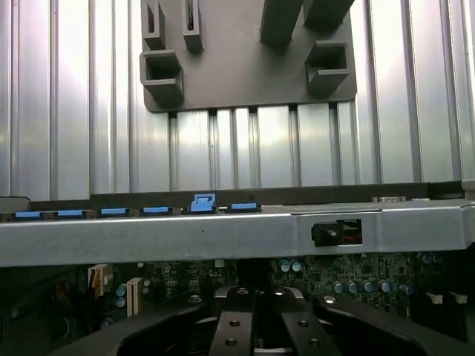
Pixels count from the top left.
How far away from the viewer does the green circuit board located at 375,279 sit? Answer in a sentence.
In camera coordinates, the green circuit board located at 375,279 has a depth of 259 mm.
